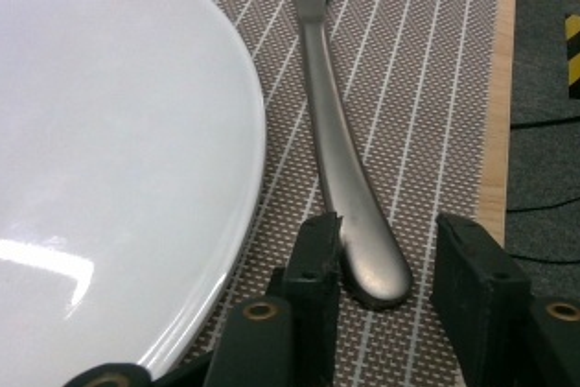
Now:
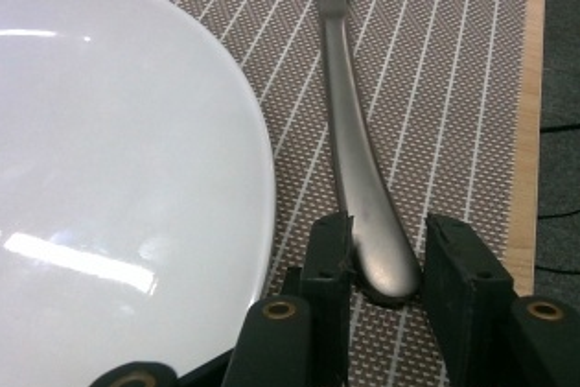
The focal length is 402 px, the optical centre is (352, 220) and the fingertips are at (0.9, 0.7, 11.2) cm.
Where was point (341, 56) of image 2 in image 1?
[322, 59]
